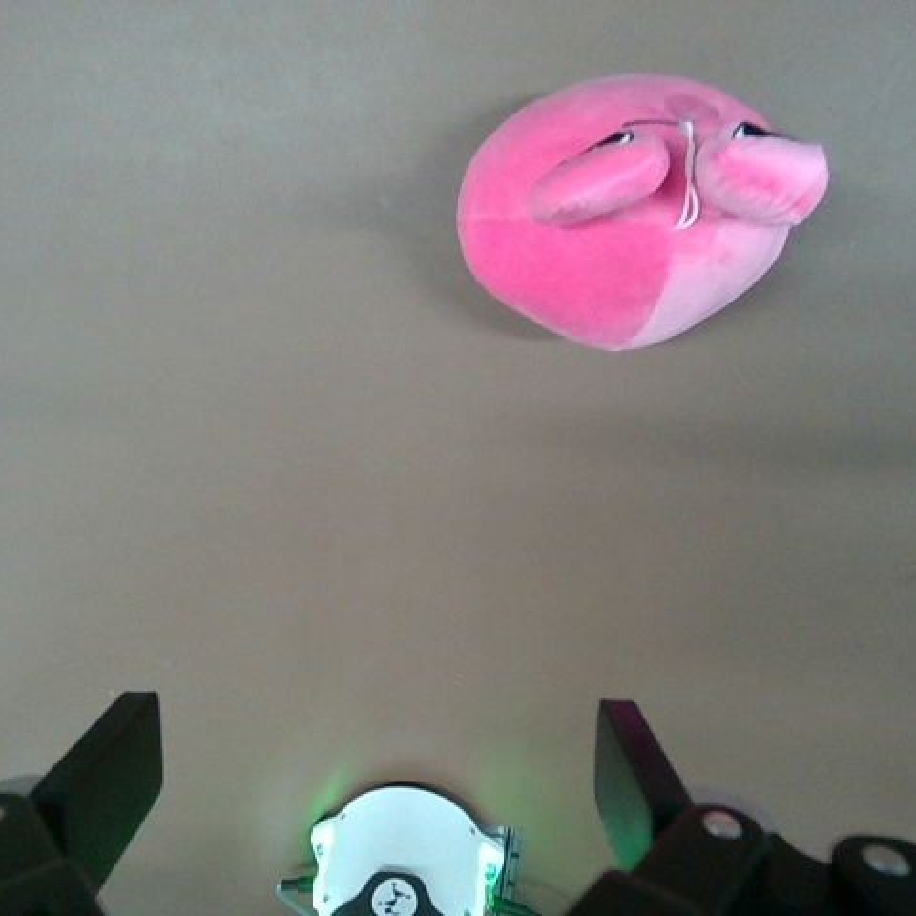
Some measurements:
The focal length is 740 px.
camera-to-pink toy at (611, 250) distance (centimetres) ... 35
true width of the pink toy at (611, 250) (centimetres) ... 16
